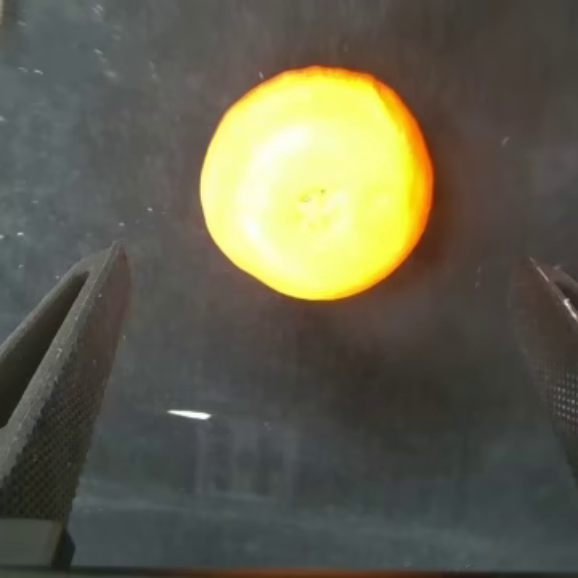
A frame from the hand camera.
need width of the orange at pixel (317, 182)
The orange at pixel (317, 182): about 2.8 in.
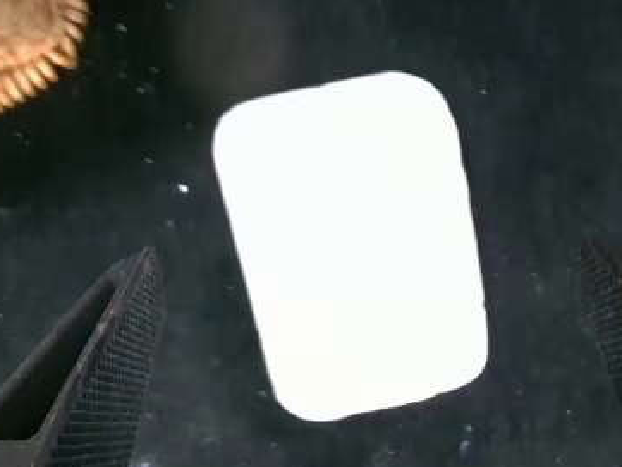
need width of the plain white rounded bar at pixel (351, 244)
The plain white rounded bar at pixel (351, 244): about 2.4 in.
